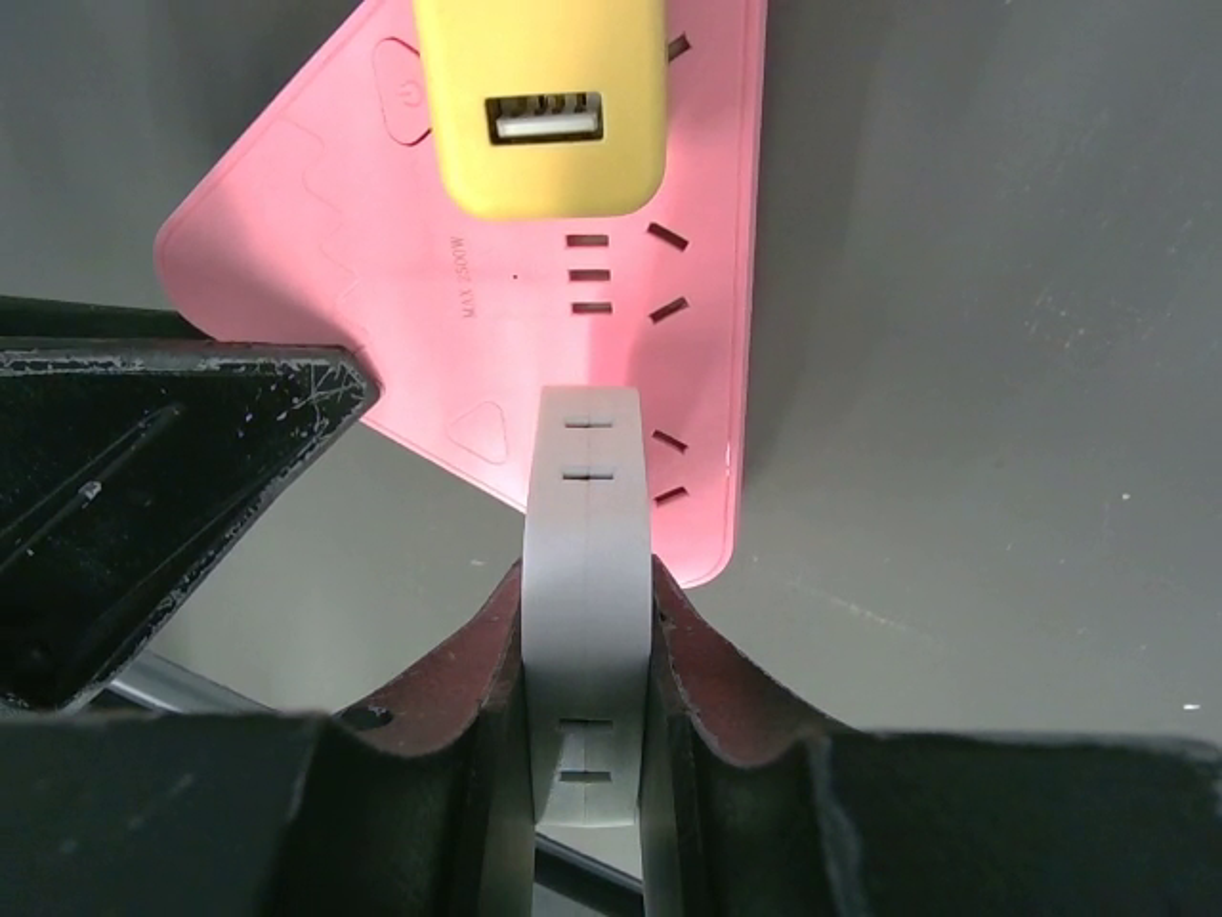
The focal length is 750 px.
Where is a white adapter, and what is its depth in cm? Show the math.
Location: (587, 488)
Edges: (587, 388), (587, 826)
Apparent span = 826 − 388 = 438 px
Real span ≈ 6.9 cm
Distance from the camera = focal length × real span ÷ apparent span = 750 × 6.9 ÷ 438 = 11.8 cm
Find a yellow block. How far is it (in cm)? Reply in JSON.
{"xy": [545, 115], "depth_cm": 8.9}
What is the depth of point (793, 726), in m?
0.07
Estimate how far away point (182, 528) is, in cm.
13.6
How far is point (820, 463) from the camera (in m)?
0.18
